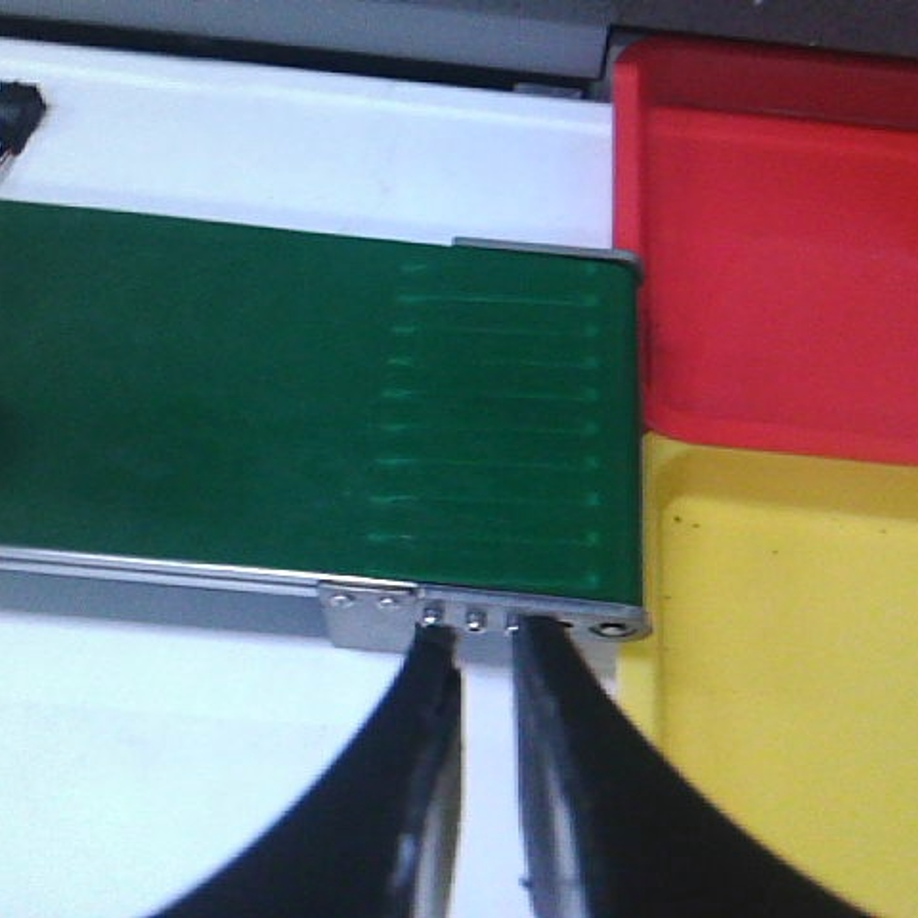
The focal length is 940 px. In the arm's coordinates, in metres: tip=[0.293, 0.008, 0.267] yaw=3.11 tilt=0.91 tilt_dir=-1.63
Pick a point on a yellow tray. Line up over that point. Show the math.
Yellow tray: pixel (867, 670)
Going straight down, the gripper lands at: (489, 906)
Gap right in the image ≈ 0.151 m
Gap up in the image ≈ 0.083 m
Image right, in the arm's axes = (cos(yaw), sin(yaw)) = (cos(3.11), sin(3.11)) = (-1.000, 0.032)
Image up, in the arm's axes = (-sin(yaw), cos(yaw)) = (-0.032, -1.000)
Move = gap right · image right + gap up · image up = 0.151 · (-1.000, 0.032) + 0.083 · (-0.032, -1.000) = (-0.154, -0.078) m
Target = tip + move = (0.293, 0.008) + (-0.154, -0.078) = (0.139, -0.070) m
Length of the move = √((-0.154)² + (-0.078)²) = 0.173 m
Already lined up (within 0.02 m)? 0.173 ≥ 0.02, so no
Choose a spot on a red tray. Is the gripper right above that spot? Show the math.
Red tray: pixel (863, 234)
Going straight down, the gripper lands at: (489, 906)
Gap right in the image ≈ 0.198 m
Gap up in the image ≈ 0.308 m
Image right, in the arm's axes = (cos(yaw), sin(yaw)) = (cos(3.11), sin(3.11)) = (-1.000, 0.032)
Image up, in the arm's axes = (-sin(yaw), cos(yaw)) = (-0.032, -1.000)
Move = gap right · image right + gap up · image up = 0.198 · (-1.000, 0.032) + 0.308 · (-0.032, -1.000) = (-0.208, -0.302) m
Target = tip + move = (0.293, 0.008) + (-0.208, -0.302) = (0.085, -0.294) m
Length of the move = √((-0.208)² + (-0.302)²) = 0.367 m
Lined up (within 0.02 m)? 0.367 ≥ 0.02, so no
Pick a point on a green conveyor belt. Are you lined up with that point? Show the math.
Green conveyor belt: pixel (157, 387)
Going straight down, the gripper lands at: (489, 906)
Gap right in the image ≈ -0.119 m
Gap up in the image ≈ 0.164 m
Image right, in the arm's axes = (cos(yaw), sin(yaw)) = (cos(3.11), sin(3.11)) = (-1.000, 0.032)
Image up, in the arm's axes = (-sin(yaw), cos(yaw)) = (-0.032, -1.000)
Move = gap right · image right + gap up · image up = -0.119 · (-1.000, 0.032) + 0.164 · (-0.032, -1.000) = (0.114, -0.168) m
Target = tip + move = (0.293, 0.008) + (0.114, -0.168) = (0.407, -0.160) m
Length of the move = √(0.114² + (-0.168)²) = 0.203 m
Lined up (within 0.02 m)? 0.203 ≥ 0.02, so no
